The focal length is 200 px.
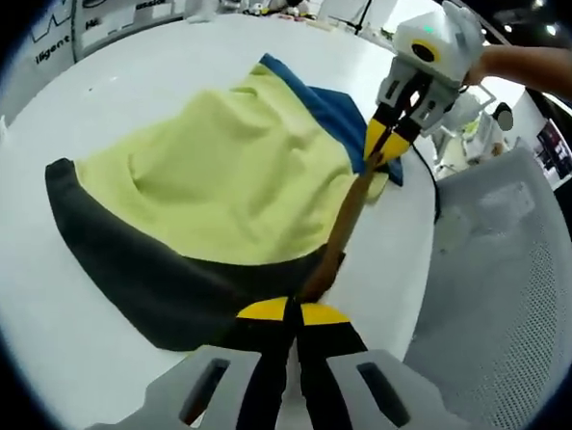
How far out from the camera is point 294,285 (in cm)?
12.3

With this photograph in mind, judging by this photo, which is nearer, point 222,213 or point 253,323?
point 253,323

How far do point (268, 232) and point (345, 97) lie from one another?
0.210 m

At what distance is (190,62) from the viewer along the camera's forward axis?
0.264m

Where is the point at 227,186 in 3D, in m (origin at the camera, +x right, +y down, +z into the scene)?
(-0.043, -0.020, 0.144)

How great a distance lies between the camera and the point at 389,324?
0.129m

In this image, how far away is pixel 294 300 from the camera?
0.369ft

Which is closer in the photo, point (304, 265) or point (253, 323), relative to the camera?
point (253, 323)

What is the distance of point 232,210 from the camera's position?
0.448 ft

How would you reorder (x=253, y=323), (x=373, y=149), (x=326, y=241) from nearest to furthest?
(x=253, y=323)
(x=326, y=241)
(x=373, y=149)

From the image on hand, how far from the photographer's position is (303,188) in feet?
0.516

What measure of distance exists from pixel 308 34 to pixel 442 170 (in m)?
2.030

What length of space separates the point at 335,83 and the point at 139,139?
33.9 centimetres

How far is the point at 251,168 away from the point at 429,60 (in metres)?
0.189

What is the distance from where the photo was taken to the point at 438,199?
231mm

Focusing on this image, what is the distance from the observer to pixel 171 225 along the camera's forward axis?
12.2 cm

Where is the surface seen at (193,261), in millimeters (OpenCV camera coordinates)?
(-57, 29, 114)

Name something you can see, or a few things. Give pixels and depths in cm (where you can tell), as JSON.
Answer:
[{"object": "grey mesh chair", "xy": [505, 268]}, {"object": "white table", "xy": [129, 84]}, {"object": "dark grey band", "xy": [148, 268]}, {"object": "brown edge strip", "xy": [343, 225], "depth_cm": 15.4}, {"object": "yellow garment", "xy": [225, 181], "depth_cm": 14.5}]
